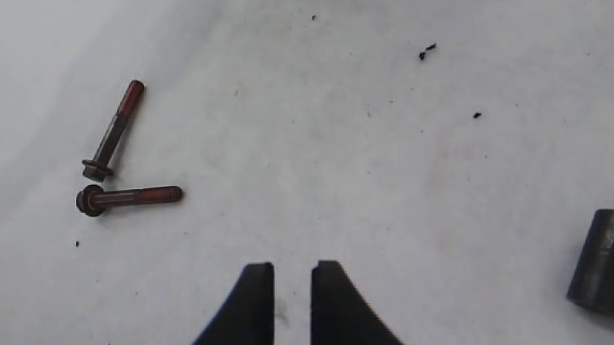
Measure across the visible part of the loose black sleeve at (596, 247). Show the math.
True size ≈ 3.5 cm
Endpoints: (596, 210), (596, 313)
Apparent size = 313 − 210 = 103 px
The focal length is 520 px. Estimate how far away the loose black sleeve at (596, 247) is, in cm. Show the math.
Depth = focal length × true size / apparent size = 520 × 3.5 / 103 = 17.7 cm
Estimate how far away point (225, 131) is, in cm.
30.9
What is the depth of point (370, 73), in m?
0.272
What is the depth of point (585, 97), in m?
0.214
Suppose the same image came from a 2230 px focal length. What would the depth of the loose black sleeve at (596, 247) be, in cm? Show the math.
Depth = focal length × true size / apparent size = 2230 × 3.5 / 103 = 75.8 cm
